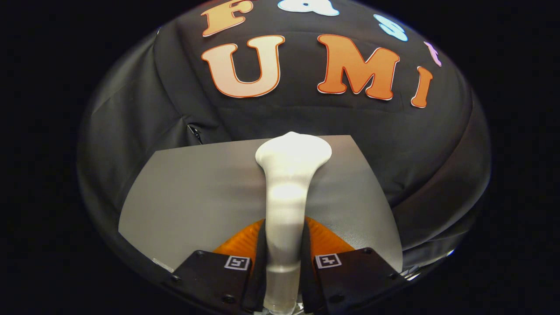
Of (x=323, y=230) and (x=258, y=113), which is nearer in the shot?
(x=323, y=230)

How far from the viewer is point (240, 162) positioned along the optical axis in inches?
8.83

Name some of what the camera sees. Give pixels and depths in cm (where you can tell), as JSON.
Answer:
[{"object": "white garment steamer", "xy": [288, 192]}, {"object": "grey table", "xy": [192, 197], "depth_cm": 17.8}]

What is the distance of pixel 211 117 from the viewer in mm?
679

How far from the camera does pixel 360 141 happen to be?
69.3cm

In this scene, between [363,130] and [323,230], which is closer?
[323,230]

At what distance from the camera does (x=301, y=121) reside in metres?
0.663

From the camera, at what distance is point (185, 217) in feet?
0.498

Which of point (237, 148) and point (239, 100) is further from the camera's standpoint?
point (239, 100)

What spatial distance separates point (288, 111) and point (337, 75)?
0.300 m

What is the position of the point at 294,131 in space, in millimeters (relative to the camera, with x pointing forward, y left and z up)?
(710, -55, 166)

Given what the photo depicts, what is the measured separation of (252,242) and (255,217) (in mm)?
67

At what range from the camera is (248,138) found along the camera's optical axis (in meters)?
0.792

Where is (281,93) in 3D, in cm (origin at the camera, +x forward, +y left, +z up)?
(55.9, 1.1, 33.4)

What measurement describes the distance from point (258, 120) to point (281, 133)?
0.468 ft

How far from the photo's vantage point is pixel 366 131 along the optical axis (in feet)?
2.097

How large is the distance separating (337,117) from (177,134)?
0.840 m

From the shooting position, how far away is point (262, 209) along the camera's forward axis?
16.3 cm
